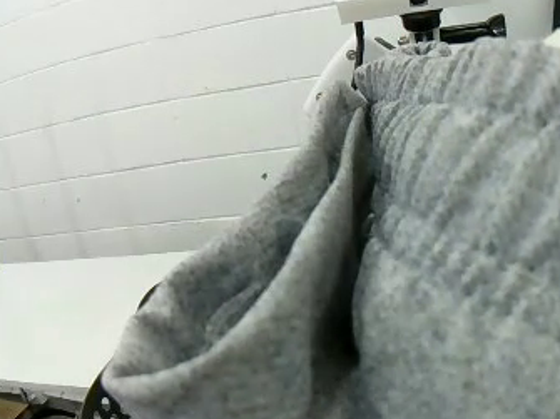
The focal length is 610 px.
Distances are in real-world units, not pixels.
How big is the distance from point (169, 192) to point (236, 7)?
23.35 inches

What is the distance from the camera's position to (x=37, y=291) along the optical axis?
1.432 metres

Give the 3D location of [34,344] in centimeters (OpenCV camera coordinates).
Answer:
(-51.4, 26.8, 115.9)

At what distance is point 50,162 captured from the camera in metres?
1.956

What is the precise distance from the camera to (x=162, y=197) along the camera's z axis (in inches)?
73.51

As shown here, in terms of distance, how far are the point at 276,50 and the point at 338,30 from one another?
183 mm

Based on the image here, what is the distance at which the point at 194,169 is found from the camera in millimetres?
1815

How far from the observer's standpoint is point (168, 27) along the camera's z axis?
5.681ft

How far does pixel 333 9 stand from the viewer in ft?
5.270

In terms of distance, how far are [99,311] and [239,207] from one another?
659 millimetres

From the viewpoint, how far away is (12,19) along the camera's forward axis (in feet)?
6.093

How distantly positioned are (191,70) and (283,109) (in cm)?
30.2

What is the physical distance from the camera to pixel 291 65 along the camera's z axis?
5.481 feet

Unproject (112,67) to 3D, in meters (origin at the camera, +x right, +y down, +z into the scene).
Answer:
(-0.528, -0.439, 1.807)

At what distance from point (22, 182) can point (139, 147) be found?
512 millimetres

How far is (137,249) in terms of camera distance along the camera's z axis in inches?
76.41

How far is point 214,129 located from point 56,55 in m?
0.613

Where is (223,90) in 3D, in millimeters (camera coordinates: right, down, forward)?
(-170, -343, 1735)
